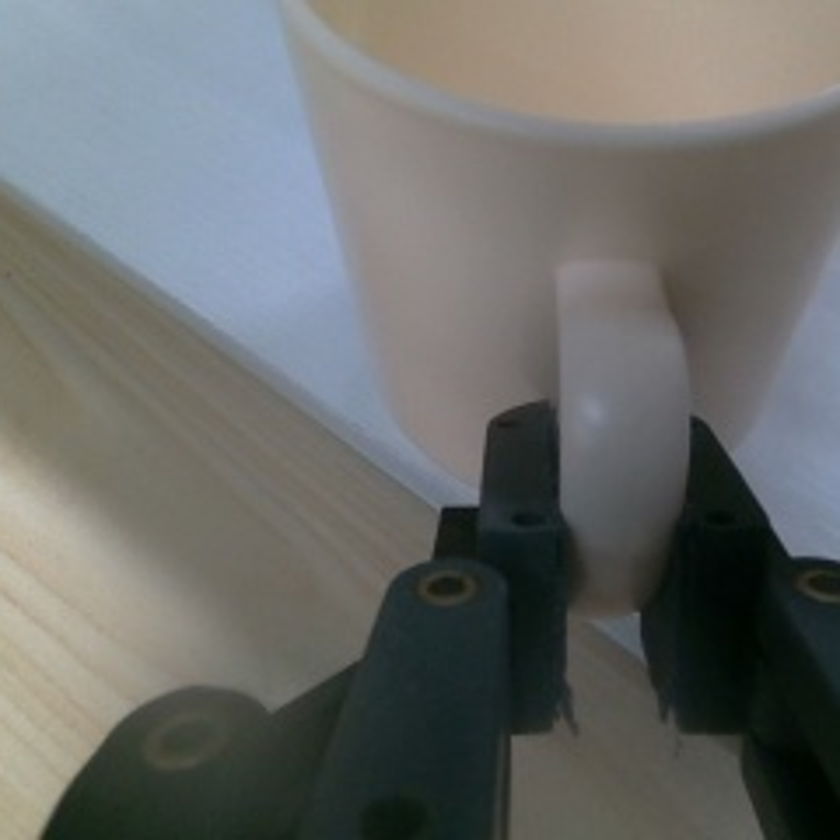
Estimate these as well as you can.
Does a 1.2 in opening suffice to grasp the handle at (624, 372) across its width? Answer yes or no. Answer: Yes
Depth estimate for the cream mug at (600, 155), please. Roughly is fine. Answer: Approximately 3 in
